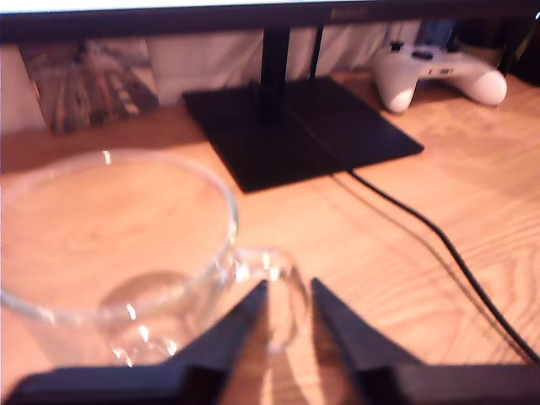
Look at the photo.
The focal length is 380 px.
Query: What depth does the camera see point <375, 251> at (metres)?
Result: Approximately 0.256m.
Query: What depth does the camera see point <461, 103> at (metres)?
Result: Approximately 0.462m.
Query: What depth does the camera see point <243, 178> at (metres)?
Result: Approximately 0.301m.
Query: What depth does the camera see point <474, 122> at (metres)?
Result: Approximately 0.422m.
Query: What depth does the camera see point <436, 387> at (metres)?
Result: Approximately 0.054m.
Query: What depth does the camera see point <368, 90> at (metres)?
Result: Approximately 0.475m.
